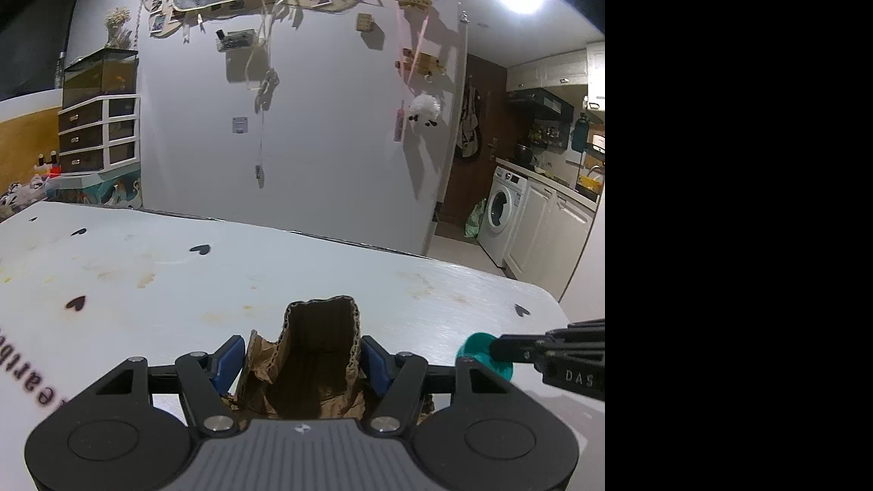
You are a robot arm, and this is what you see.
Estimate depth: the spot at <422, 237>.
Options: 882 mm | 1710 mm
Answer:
882 mm
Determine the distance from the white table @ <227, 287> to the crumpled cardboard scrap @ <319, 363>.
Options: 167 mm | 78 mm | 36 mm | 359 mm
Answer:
167 mm
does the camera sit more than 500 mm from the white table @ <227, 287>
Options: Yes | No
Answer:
No
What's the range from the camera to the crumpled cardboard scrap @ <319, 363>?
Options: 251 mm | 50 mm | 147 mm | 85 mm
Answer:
147 mm
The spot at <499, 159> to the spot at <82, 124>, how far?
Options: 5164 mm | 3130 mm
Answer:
3130 mm
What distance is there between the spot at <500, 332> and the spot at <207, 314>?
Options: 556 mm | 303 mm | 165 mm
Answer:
303 mm
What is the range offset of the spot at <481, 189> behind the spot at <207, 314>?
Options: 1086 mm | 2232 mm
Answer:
2232 mm
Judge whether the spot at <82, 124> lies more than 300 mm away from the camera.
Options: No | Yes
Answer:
Yes
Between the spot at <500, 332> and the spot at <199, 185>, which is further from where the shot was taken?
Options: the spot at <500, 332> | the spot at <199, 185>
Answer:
the spot at <199, 185>
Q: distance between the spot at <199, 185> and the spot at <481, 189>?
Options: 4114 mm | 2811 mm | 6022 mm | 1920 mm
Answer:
2811 mm
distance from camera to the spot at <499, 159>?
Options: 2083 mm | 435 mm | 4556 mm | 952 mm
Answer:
2083 mm
